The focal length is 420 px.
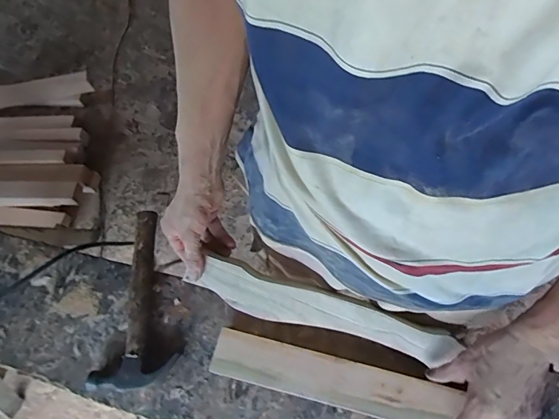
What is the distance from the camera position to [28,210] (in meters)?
1.409

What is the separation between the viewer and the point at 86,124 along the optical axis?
5.157ft

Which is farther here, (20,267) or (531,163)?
(20,267)

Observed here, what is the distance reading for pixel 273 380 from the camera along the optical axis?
1.933 ft

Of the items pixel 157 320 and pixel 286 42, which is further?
pixel 157 320

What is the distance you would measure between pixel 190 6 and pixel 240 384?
20.36 inches

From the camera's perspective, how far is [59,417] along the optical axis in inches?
47.78

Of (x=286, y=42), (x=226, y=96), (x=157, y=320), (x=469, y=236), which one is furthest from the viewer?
(x=157, y=320)

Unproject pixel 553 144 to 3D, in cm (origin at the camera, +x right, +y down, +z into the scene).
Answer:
(17.5, -4.1, 26.1)

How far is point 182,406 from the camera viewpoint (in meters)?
0.630

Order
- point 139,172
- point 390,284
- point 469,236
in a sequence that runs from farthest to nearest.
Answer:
point 139,172, point 390,284, point 469,236

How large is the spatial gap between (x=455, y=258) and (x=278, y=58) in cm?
20.9

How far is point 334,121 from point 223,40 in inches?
9.09

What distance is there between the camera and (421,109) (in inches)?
9.70

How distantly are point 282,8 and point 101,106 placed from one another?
5.125 ft

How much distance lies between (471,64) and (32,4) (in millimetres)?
2061

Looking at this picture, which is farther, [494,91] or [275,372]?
[275,372]

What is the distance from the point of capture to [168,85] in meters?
1.621

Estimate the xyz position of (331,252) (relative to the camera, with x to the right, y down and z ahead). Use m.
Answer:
(0.058, 0.048, 0.462)

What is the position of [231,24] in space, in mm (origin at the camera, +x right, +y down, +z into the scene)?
(-50, -192, 435)

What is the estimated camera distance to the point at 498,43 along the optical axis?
203 millimetres

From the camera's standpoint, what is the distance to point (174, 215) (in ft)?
1.933

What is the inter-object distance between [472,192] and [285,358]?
0.416 m
